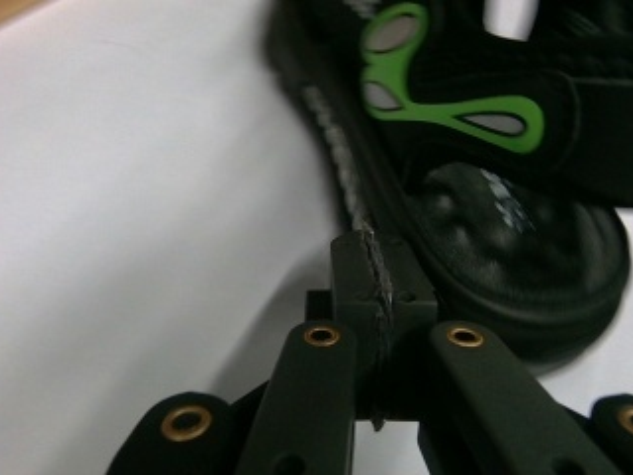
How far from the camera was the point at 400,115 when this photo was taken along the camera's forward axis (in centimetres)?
13.7

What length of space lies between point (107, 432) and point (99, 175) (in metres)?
0.08

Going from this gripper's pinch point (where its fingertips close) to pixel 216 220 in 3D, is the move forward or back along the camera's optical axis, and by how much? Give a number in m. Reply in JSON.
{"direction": "forward", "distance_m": 0.035}

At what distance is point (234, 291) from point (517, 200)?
101 millimetres

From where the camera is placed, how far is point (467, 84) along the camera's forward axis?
119 millimetres

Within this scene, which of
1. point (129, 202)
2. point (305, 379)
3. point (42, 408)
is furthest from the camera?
point (129, 202)

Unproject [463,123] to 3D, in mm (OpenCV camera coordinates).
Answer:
(43, -33, 124)

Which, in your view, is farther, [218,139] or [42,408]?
[218,139]

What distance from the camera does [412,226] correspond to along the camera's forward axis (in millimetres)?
128

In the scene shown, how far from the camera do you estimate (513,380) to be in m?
0.06

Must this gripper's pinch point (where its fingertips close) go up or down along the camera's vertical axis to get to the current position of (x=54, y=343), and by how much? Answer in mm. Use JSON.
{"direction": "down", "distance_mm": 22}

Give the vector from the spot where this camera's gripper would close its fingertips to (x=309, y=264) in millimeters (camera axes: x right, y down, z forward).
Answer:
(-15, 2, 35)

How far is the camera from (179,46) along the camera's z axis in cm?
18.0

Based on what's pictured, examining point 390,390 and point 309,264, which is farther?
point 309,264

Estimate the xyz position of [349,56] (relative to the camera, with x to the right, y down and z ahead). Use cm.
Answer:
(1.1, -6.3, 14.8)

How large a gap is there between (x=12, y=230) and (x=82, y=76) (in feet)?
0.22

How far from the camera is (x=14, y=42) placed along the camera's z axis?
0.17 metres

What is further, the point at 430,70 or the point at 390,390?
the point at 430,70

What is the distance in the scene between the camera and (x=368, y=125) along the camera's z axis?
14.7 centimetres

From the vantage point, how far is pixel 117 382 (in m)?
0.12

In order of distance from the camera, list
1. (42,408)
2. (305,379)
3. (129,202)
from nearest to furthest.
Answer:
(305,379) → (42,408) → (129,202)

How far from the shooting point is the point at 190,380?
0.12m

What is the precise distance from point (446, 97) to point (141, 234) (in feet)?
0.34

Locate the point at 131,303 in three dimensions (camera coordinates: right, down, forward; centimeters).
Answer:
(-5.6, 2.0, 13.1)

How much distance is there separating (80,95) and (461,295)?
151 millimetres

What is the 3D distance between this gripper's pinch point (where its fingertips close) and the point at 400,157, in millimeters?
47

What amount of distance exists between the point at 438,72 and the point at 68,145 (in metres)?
0.13
